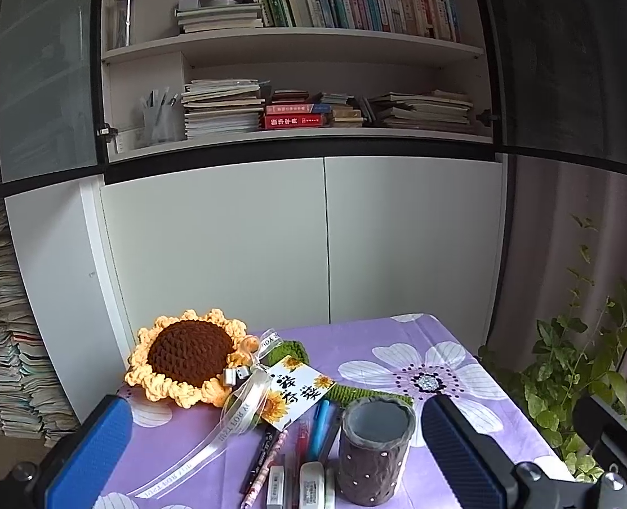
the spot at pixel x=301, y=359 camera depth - 522 millimeters
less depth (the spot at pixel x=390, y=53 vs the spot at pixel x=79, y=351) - The spot at pixel x=79, y=351
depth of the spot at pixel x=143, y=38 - 659 millimeters
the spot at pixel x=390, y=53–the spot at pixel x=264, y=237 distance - 669 millimeters
